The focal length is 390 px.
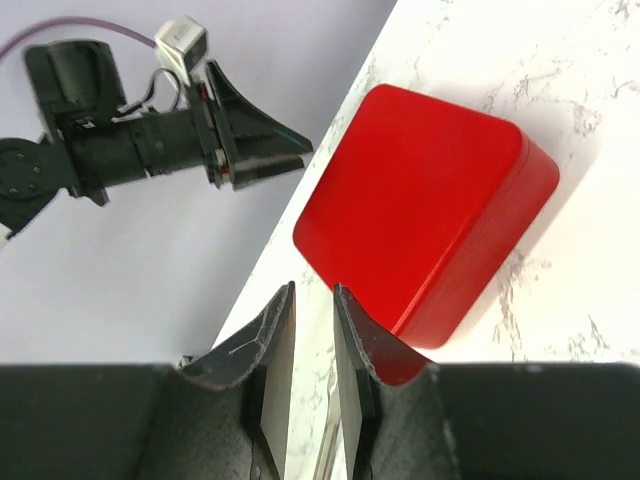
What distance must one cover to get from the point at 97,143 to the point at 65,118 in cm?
2.9

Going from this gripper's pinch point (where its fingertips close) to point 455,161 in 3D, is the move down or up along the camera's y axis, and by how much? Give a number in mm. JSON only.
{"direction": "up", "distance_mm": 78}

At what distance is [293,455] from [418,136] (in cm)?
35.4

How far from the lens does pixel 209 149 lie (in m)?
0.346

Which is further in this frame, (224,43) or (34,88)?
(224,43)

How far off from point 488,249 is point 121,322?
1.855 feet

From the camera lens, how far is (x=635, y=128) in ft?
0.842

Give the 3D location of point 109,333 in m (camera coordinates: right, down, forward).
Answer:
(-0.333, 0.148, 0.619)

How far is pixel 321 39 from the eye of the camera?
538 millimetres

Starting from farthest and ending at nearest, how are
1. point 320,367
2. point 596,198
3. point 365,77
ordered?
point 365,77, point 320,367, point 596,198

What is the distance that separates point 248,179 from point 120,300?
13.32 inches

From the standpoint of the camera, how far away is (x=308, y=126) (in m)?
0.592

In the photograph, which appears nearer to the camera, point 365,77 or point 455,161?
point 455,161

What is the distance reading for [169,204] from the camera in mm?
560

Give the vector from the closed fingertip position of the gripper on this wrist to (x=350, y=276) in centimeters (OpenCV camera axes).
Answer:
(2.9, 0.9, 18.3)

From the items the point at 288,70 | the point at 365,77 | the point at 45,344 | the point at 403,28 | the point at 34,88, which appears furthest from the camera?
the point at 45,344

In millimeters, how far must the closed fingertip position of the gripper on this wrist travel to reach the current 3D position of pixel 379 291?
162

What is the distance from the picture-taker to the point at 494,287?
11.90 inches

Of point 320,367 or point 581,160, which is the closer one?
point 581,160

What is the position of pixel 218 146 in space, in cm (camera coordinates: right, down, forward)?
(-8.9, -8.4, 34.8)

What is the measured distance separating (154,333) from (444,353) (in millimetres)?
512

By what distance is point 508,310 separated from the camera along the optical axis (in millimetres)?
289

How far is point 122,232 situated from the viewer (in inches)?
21.64

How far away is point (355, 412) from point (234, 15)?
0.528 meters

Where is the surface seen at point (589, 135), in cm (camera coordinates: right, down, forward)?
(19.4, -7.6, 27.7)

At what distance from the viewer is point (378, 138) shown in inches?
13.82

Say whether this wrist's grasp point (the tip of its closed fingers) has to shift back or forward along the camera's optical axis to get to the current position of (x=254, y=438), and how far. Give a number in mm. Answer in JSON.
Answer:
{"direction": "back", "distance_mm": 91}
